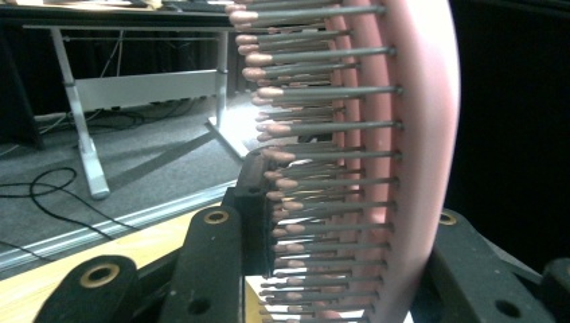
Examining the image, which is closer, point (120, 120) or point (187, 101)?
point (120, 120)

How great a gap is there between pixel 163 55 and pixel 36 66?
1.925 ft

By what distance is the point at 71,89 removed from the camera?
1.282 m

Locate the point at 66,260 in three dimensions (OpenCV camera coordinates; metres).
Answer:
(-0.293, 0.132, 0.388)

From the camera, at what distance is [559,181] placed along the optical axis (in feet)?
2.806

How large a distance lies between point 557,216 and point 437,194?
3.794 feet

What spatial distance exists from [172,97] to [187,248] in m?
1.693

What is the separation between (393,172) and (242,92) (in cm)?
232.7

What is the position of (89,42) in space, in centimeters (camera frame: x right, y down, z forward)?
(-96.4, -58.9, 142.6)

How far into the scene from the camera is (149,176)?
1.424 m

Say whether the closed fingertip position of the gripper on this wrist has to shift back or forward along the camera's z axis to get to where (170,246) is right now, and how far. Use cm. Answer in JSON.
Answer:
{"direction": "forward", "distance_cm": 30.9}

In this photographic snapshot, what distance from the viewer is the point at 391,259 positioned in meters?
0.066

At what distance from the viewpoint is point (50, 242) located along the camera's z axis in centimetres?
106.2

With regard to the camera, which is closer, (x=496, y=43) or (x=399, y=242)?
(x=399, y=242)

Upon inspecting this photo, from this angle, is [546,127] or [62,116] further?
[62,116]

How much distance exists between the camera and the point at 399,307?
0.071 metres

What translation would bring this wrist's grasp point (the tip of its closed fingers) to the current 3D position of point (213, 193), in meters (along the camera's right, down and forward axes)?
(-0.354, 0.142, 1.286)

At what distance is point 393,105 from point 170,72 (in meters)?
1.901

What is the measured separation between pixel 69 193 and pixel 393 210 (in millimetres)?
1543

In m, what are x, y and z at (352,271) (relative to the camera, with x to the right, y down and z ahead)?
(0.017, 0.027, 0.071)

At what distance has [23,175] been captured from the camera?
129.7 centimetres

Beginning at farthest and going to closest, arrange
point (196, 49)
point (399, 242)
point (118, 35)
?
1. point (196, 49)
2. point (118, 35)
3. point (399, 242)

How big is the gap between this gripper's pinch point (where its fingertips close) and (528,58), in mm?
1043

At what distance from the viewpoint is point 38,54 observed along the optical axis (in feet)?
4.513

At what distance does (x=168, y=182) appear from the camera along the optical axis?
1417 mm

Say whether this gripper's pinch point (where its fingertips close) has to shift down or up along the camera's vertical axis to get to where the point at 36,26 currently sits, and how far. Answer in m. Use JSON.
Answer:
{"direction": "up", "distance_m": 0.341}

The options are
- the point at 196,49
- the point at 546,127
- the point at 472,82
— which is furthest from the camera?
the point at 196,49
